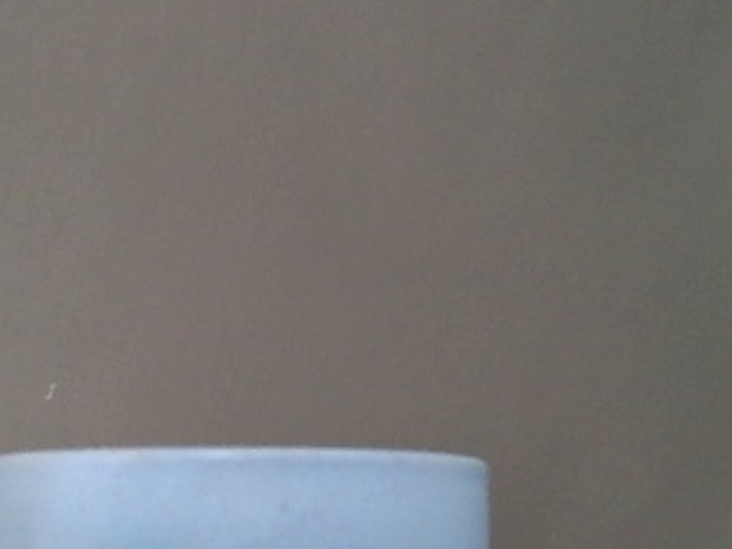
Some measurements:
Q1. Guess how far the spot at pixel column 514, row 417 is from the lens. Measure in cm.
A1. Around 56.0 centimeters.

Q2. Depth-wise, the spot at pixel column 509, row 160 or the spot at pixel column 264, row 526: which comes first?
A2. The spot at pixel column 264, row 526.

Q3. What is the distance between the spot at pixel column 433, row 276 and the spot at pixel column 390, row 360, measured point to point (cm)?
A3. Around 5.4 centimeters.

